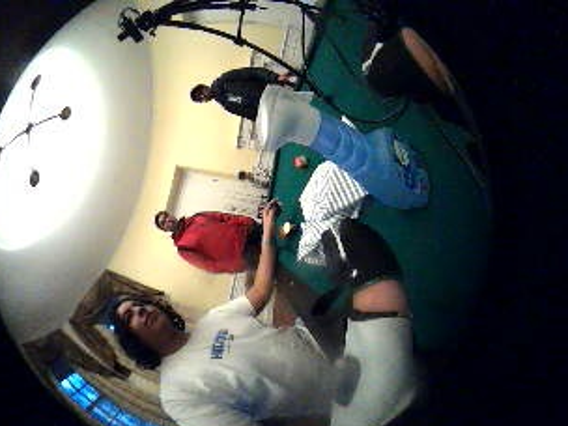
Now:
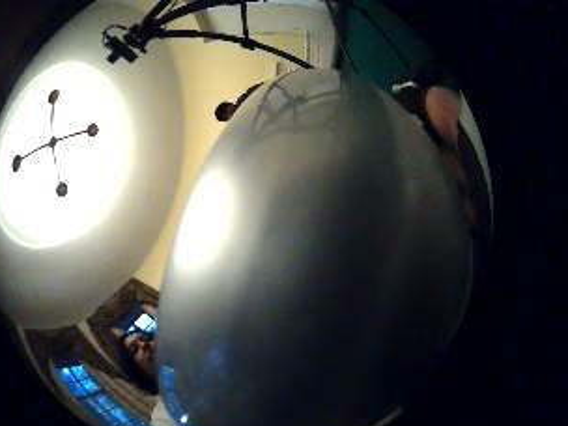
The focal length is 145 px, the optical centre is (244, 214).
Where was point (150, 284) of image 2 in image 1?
[124, 274]
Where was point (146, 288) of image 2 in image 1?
[121, 278]
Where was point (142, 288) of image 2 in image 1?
[117, 279]
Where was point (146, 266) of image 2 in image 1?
[119, 256]
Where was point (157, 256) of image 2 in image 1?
[130, 245]
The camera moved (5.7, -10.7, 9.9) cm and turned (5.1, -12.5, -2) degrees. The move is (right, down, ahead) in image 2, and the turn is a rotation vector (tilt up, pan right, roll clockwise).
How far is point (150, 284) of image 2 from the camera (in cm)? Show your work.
Match in image 1: (124, 274)
Lens distortion: too large to triangulate
Depth by eye ≈ 248.7 cm
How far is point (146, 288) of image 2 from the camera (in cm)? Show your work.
Match in image 1: (121, 278)
Lens distortion: too large to triangulate
Depth by eye ≈ 233.8 cm
